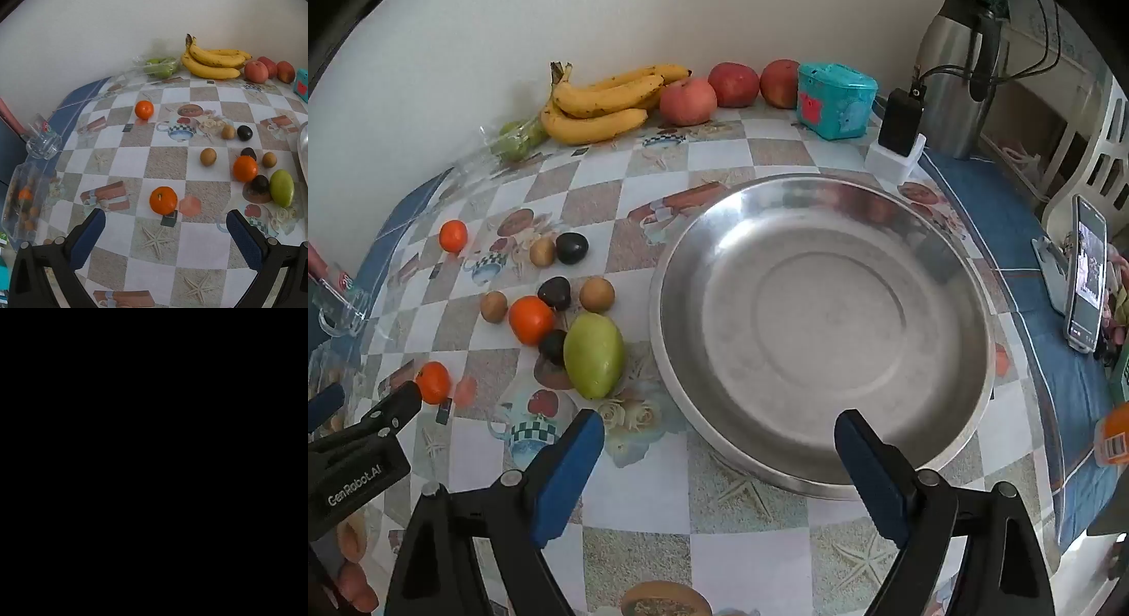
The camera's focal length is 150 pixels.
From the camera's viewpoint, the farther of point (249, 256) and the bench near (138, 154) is the bench near (138, 154).
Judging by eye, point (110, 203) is 220 millimetres from the camera.
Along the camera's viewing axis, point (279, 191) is 133 millimetres out.
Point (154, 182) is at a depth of 221 millimetres.
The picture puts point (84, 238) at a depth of 70 millimetres.
